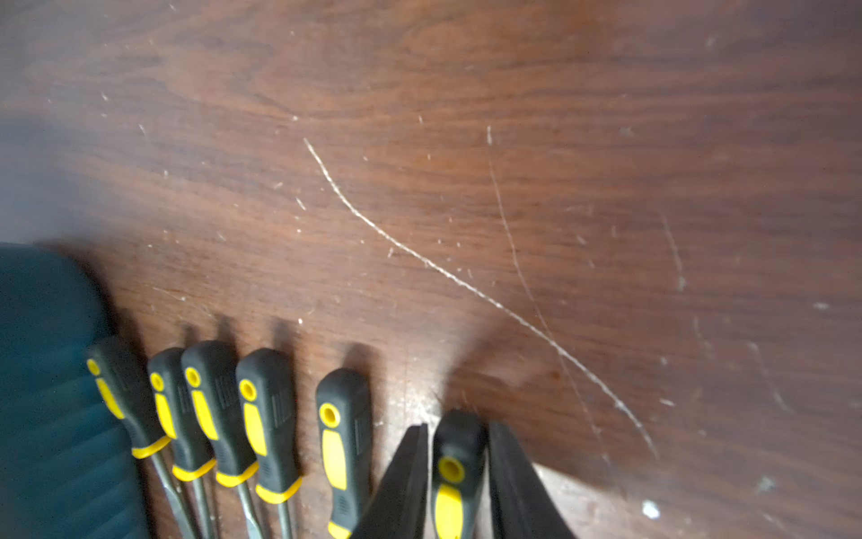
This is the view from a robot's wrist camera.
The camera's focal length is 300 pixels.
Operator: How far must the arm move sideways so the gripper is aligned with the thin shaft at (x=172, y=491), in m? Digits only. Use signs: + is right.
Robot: -0.157
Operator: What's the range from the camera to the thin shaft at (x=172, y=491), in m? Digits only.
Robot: 0.169
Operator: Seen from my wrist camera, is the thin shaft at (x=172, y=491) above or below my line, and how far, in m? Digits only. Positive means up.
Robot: -0.090
